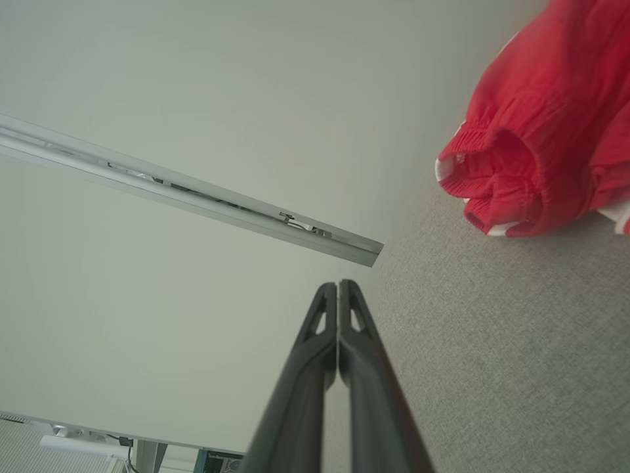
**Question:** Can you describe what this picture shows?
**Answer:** A dark two-fingered gripper points over a grey textured surface with a bunched-up red garment on the right and a pale panel with a long metal rail on the left.

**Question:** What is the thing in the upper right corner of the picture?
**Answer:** A red garment with elasticated, gathered edges

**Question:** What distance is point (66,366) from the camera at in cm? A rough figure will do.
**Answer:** about 95 centimetres

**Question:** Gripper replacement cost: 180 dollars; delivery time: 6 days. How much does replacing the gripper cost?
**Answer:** Replacing the gripper costs 180 dollars.

